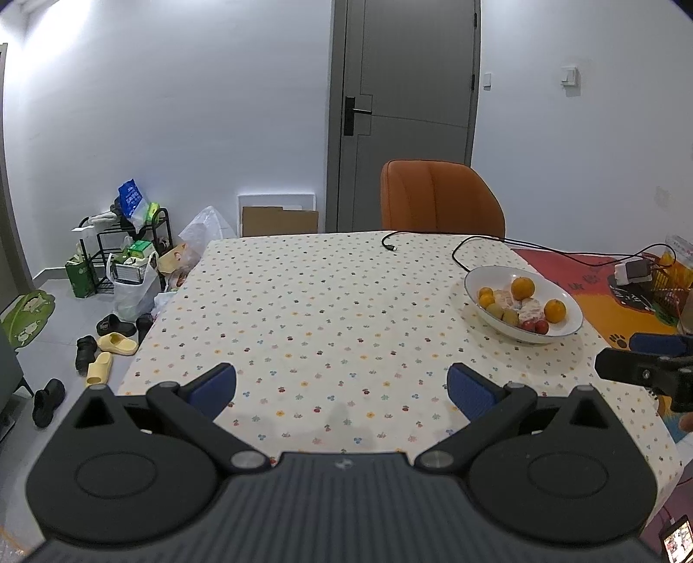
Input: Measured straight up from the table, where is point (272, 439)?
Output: 0.0 cm
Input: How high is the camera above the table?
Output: 26.3 cm
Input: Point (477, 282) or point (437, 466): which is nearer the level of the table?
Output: point (477, 282)
